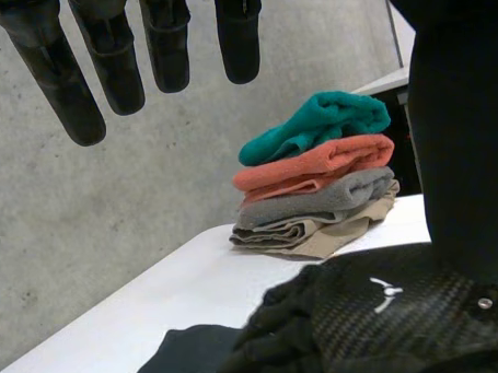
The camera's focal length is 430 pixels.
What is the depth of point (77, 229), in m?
0.744
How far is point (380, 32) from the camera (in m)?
2.320
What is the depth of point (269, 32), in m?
1.345
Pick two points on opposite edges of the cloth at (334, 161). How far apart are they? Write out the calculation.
True span: about 24.1 cm
Opposite edges: (245, 191), (391, 143)
Span in the image = sqrt((391 - 245)^2 + (191 - 143)^2) = 154 px
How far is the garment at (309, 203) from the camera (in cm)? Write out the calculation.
True span: about 25.1 cm
Opposite edges: (236, 226), (391, 179)
Span in the image = sqrt((391 - 236)^2 + (226 - 179)^2) = 162 px
Depth = focal length * true span / span in the image = 430 * 25.1 / 162 = 66.6 cm
